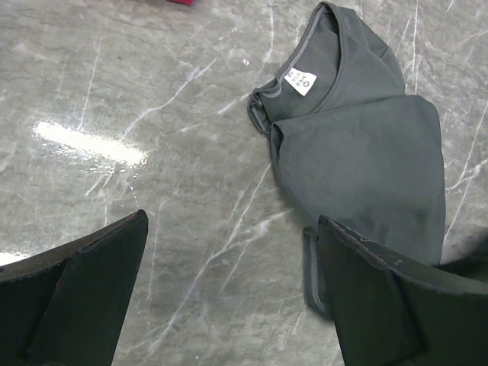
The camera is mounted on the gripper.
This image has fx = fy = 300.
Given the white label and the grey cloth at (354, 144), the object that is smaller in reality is the white label.
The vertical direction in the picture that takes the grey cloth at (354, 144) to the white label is up.
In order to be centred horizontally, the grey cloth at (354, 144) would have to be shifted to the left.
